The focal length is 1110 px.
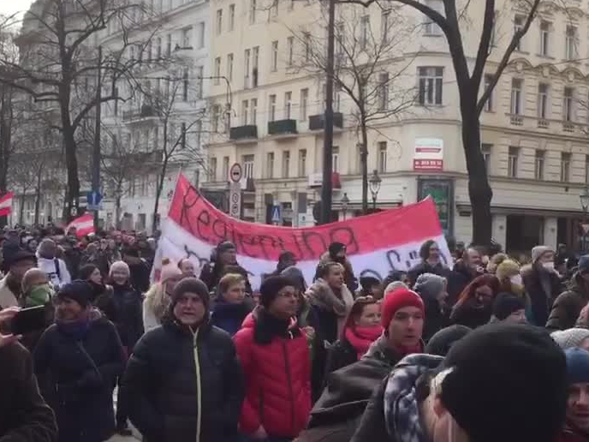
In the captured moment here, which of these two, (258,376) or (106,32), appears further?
(106,32)

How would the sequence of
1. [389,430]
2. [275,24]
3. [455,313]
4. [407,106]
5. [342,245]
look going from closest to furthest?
[389,430], [455,313], [342,245], [407,106], [275,24]

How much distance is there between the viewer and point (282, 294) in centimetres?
678

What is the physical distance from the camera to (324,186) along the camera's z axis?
26.5m

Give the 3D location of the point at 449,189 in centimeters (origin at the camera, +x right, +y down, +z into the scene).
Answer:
(688, -139, 4909)

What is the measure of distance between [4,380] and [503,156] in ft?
163

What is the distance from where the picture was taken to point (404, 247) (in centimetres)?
1558

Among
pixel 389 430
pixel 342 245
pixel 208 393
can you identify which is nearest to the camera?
pixel 389 430

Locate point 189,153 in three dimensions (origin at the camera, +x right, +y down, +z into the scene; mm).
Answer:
(-6306, -4054, 67125)

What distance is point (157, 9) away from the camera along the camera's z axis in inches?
2880

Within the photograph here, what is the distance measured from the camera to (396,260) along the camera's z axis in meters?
15.6

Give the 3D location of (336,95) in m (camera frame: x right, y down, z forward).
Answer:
(2.04, -6.16, 54.34)

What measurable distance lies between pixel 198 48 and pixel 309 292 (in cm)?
6109

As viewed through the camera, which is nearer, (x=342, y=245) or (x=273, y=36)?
(x=342, y=245)

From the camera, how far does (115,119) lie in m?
73.4

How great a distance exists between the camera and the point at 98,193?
36708 millimetres

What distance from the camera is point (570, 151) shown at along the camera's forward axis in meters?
55.4

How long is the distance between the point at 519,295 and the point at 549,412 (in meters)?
9.01

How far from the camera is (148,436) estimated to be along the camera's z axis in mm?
6136

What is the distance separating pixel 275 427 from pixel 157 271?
7532 mm

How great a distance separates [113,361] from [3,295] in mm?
1658

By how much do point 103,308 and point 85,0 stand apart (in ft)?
114

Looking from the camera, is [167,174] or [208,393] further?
[167,174]
